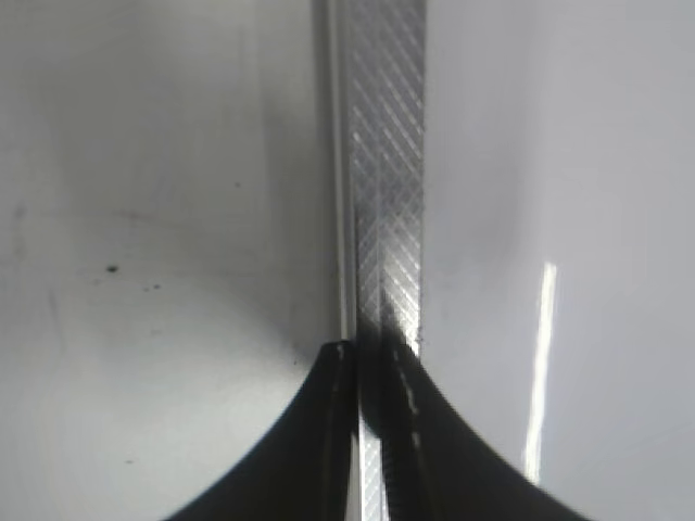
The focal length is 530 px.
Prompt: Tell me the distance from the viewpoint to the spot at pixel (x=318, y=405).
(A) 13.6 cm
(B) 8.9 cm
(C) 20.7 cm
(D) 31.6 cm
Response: B

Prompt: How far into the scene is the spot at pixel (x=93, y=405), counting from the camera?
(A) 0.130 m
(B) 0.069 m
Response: A

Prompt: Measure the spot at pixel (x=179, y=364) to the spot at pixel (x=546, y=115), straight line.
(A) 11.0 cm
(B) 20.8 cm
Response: A

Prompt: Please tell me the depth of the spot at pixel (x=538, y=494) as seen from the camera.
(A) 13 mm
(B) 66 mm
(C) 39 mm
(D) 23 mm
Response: B

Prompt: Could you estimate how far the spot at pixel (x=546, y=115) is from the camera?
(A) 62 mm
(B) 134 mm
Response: B

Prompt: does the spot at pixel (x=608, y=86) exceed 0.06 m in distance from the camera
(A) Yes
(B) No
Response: A

